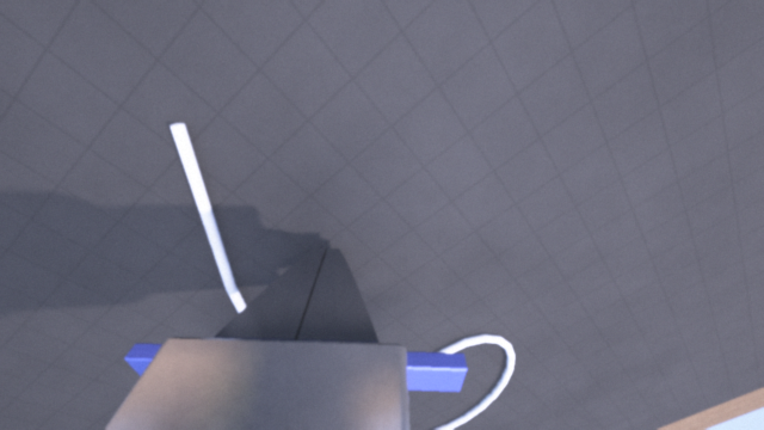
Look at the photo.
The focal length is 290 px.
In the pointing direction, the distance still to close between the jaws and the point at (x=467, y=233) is 0.6 inches.
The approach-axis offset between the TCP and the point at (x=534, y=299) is 0.6 inches.
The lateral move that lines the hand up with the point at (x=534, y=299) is 4.9 inches right.
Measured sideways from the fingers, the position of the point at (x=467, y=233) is 2.8 inches right.
